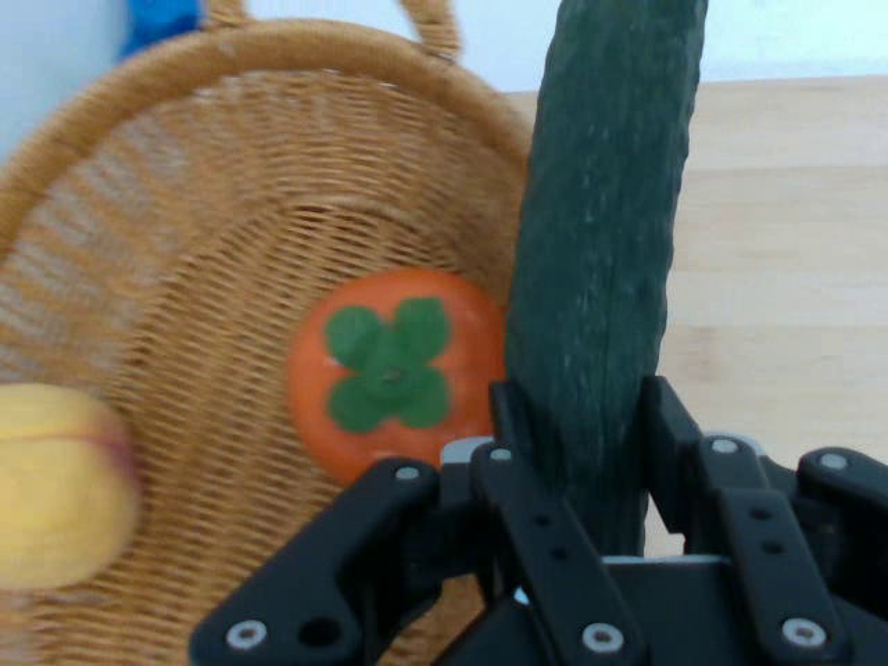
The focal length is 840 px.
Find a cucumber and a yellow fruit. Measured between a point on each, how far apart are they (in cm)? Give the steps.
Cucumber: pixel (604, 265), depth ≈ 18.0 cm
Yellow fruit: pixel (56, 486), depth ≈ 29.8 cm
Offset in the image plane ≈ 18.4 cm
Depth offset = 29.8 - 18.0 = 11.8 cm
Straight-line distance = √(offset in the image plane² + depth offset²) = √(18.4² + 11.8²) = 21.9 cm
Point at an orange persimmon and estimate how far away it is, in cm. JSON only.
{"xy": [394, 368], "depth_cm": 28.1}
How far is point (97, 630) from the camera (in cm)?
33.2
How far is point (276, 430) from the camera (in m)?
0.349
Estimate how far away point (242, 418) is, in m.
0.353
